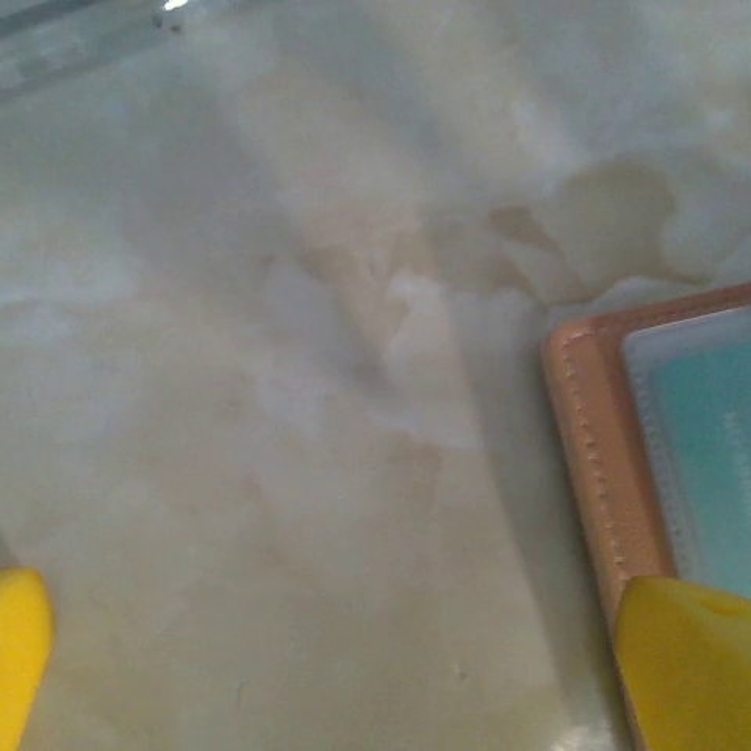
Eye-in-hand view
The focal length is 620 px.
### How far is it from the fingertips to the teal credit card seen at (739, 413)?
79mm

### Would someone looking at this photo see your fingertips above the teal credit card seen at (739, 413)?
no

